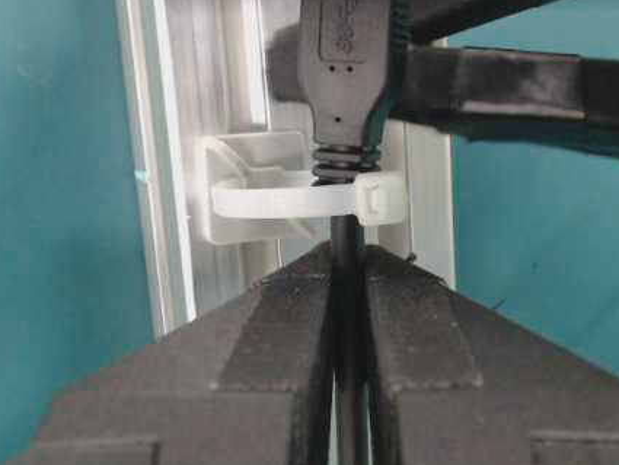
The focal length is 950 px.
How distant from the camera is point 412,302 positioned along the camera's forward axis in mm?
121

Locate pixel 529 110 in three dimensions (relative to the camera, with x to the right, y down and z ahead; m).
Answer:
(0.033, -0.018, 0.140)

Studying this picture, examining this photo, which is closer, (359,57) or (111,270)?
(359,57)

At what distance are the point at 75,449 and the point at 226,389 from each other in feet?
0.056

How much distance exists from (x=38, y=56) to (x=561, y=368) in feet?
0.411

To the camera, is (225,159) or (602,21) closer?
(225,159)

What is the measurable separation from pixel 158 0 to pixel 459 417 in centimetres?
10.5

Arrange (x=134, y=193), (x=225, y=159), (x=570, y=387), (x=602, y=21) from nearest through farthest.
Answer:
(x=570, y=387)
(x=225, y=159)
(x=134, y=193)
(x=602, y=21)

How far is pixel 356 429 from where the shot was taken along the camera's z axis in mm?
133

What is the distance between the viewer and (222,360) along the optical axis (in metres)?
0.102

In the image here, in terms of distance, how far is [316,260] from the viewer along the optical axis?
142 millimetres

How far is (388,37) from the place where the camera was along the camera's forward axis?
0.404ft

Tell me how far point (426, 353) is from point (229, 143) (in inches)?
2.99

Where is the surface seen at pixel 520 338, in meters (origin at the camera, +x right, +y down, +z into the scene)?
(0.024, 0.012, 0.108)

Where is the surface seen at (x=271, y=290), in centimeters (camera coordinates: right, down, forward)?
(-0.5, 0.8, 12.6)

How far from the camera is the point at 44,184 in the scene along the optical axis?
0.616 ft

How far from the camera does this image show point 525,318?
0.811ft

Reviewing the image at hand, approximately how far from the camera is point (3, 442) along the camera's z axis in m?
0.193

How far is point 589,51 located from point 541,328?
0.073 m

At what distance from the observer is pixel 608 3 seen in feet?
0.784

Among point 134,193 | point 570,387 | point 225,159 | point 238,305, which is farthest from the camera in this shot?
point 134,193

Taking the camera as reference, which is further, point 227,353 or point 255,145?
point 255,145

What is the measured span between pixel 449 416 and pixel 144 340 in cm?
12.3
